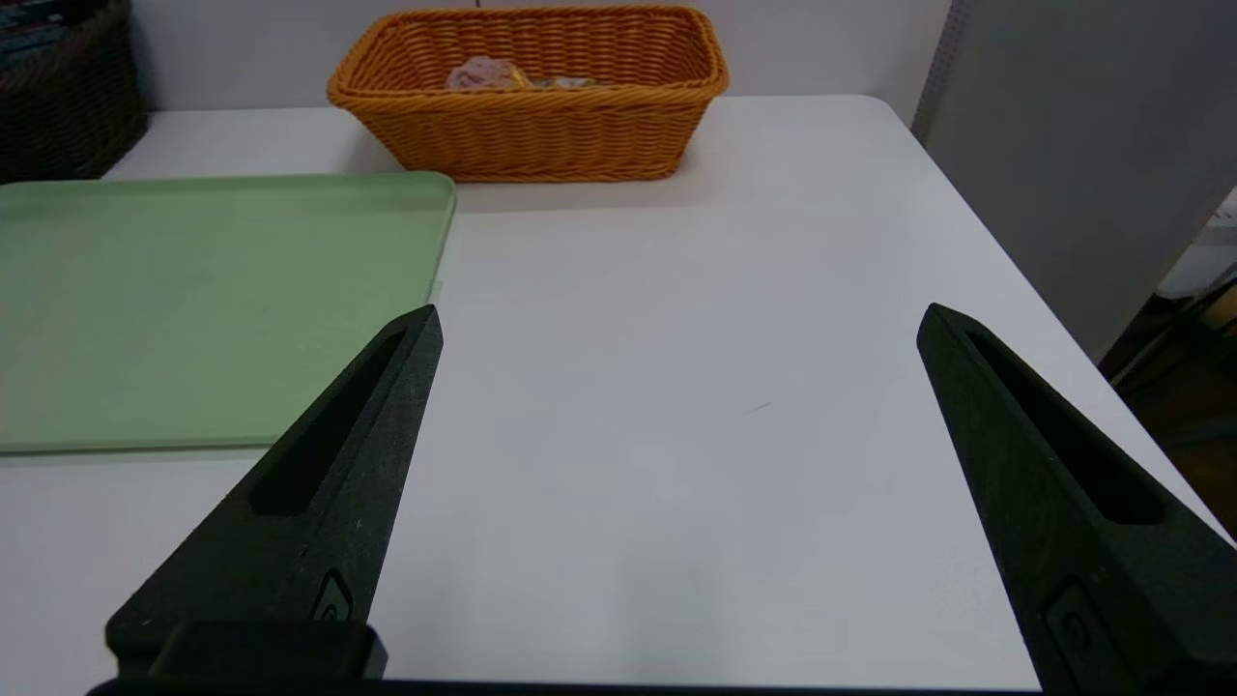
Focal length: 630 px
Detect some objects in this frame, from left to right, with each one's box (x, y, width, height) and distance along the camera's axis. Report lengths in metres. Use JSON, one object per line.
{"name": "green tray", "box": [0, 172, 454, 280], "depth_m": 0.393}
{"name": "dark brown wicker basket", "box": [0, 0, 148, 184], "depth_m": 0.484}
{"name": "orange wicker basket", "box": [328, 6, 401, 176], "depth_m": 0.579}
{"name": "pink item", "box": [446, 56, 82, 33], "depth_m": 0.471}

